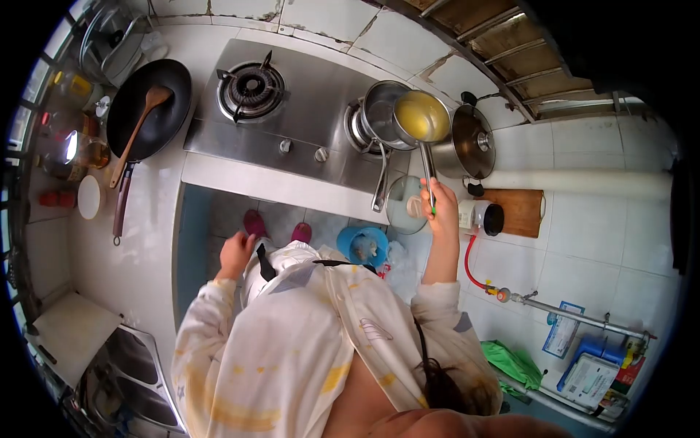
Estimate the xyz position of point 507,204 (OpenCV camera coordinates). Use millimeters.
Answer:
(632, -51, 709)

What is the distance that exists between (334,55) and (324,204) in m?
0.50

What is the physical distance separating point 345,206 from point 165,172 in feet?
1.81

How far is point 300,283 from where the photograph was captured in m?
0.34

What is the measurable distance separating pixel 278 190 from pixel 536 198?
2.902ft

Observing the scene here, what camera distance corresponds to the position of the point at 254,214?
1.25 metres

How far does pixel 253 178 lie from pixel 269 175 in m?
0.04

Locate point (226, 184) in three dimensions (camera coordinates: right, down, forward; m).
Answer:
(-0.323, -0.087, 0.539)

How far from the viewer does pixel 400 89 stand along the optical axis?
538mm

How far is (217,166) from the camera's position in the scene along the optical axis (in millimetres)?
524

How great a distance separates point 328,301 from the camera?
1.038 ft

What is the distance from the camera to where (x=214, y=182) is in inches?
20.67

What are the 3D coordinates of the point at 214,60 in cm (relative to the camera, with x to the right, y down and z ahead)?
(-40.4, -48.3, 47.3)

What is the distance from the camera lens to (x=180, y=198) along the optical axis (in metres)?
0.51

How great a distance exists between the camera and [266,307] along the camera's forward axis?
0.27 metres

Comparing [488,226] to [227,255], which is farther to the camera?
[488,226]

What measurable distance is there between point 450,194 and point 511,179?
48.0 centimetres

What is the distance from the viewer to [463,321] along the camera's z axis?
0.34 meters

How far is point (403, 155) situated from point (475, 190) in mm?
283
